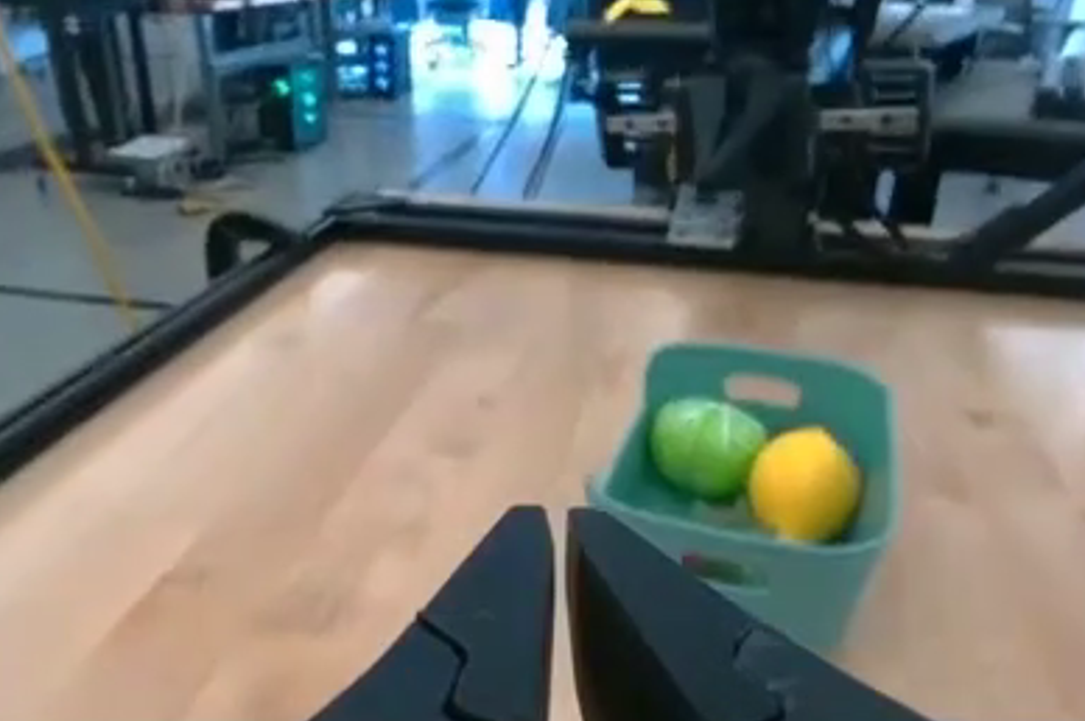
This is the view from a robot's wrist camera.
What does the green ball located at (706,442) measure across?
around 0.046 m
